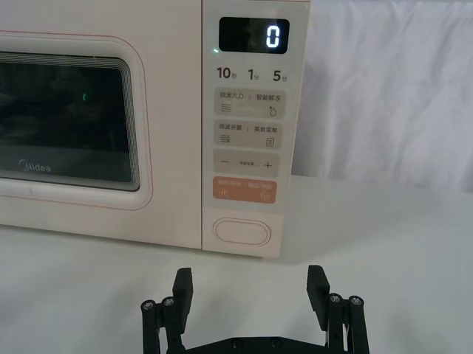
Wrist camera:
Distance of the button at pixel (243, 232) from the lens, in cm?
28.9cm
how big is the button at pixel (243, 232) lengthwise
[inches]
2.2in
